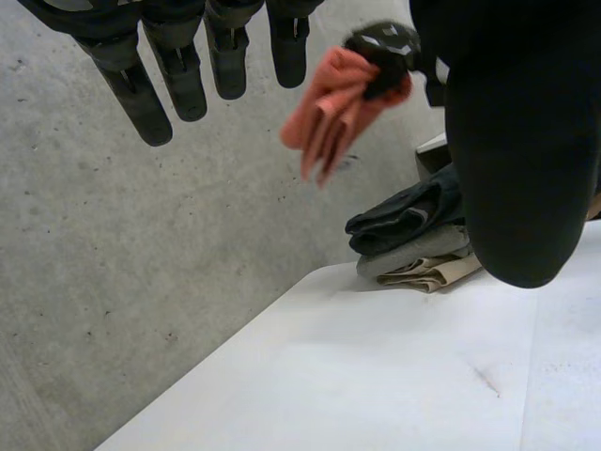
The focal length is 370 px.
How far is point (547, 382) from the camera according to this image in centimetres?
33.1

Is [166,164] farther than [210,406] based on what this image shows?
Yes

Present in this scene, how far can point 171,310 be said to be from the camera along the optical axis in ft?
2.199

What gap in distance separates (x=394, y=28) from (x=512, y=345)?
42.6 centimetres

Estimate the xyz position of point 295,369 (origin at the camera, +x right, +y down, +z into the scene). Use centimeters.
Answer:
(-0.9, 20.1, 52.3)

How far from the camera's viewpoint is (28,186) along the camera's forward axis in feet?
1.769

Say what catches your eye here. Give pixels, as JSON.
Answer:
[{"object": "cloth", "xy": [329, 113]}]

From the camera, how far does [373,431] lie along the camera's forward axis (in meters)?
0.357

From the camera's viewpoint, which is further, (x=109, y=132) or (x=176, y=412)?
(x=109, y=132)

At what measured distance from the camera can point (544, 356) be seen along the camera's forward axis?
36.3 centimetres

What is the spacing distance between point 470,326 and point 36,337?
0.587m

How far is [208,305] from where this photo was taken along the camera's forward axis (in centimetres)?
73.0

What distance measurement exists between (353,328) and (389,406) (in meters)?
0.198

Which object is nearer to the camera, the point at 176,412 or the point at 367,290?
the point at 176,412

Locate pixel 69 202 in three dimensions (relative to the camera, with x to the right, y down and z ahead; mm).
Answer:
(-365, -41, 576)

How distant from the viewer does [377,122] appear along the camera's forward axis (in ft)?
4.842

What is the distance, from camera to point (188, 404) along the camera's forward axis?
55.0 centimetres

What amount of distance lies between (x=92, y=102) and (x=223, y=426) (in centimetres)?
56.2
